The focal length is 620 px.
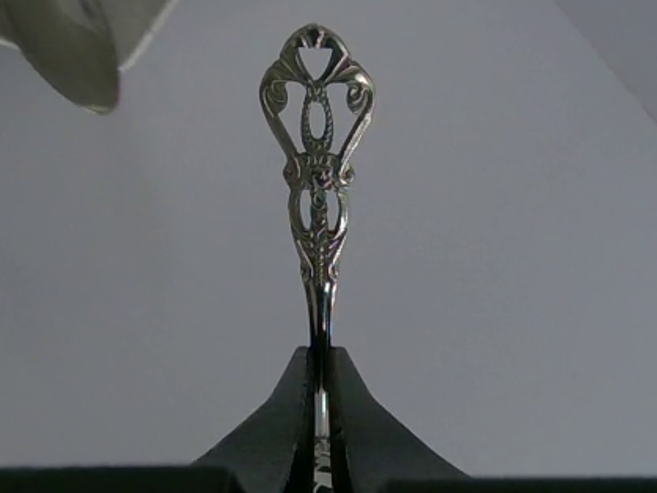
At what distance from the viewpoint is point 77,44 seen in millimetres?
190

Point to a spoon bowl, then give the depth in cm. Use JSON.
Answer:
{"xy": [57, 27], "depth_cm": 18.6}

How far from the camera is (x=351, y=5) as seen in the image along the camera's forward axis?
44.2 centimetres

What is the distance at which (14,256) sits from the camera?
0.313 metres

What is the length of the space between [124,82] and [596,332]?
352 millimetres

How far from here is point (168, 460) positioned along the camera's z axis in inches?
12.23

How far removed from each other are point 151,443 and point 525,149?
0.328 metres

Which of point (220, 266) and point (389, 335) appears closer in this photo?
point (220, 266)

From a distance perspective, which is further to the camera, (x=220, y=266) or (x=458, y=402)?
(x=458, y=402)

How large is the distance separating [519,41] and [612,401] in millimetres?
282

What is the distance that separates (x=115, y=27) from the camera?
0.649 feet

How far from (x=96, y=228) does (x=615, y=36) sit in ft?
1.402

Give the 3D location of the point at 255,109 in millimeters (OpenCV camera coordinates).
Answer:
(-46, -86, 389)

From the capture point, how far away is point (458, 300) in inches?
15.73

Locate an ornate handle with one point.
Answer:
(316,192)

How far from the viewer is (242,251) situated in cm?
35.8

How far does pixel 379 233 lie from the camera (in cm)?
39.4

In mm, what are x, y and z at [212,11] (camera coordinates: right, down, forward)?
(-74, -150, 399)

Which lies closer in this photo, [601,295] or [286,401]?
[286,401]
